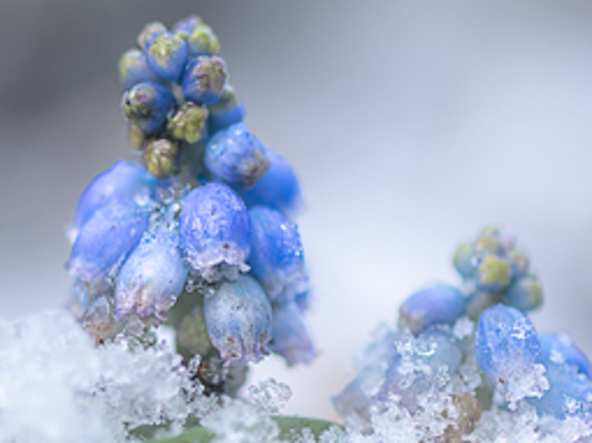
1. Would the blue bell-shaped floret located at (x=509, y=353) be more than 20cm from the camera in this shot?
Nope
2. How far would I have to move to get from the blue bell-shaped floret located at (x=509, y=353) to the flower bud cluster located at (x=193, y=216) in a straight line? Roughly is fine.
2cm
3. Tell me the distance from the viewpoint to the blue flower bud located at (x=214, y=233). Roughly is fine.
9cm
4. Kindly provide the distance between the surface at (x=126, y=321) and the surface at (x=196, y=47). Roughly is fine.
2cm
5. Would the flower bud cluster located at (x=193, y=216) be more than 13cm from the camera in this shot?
Nope
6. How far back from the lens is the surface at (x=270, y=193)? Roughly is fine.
10cm
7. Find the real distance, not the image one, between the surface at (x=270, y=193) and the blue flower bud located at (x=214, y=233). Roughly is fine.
1cm
